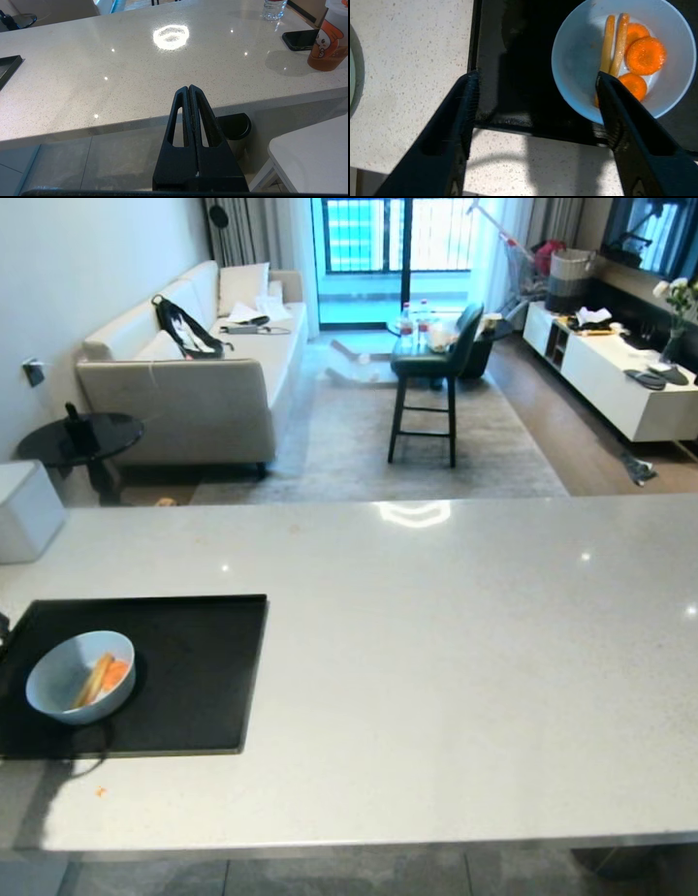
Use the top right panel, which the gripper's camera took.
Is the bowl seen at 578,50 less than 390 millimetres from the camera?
Yes.
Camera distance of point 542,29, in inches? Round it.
About 11 inches.
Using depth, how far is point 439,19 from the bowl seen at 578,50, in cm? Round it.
About 17 centimetres.
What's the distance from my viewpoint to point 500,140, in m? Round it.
About 0.30 metres.
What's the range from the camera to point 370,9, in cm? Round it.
About 31 centimetres.
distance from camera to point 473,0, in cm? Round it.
About 29 centimetres.
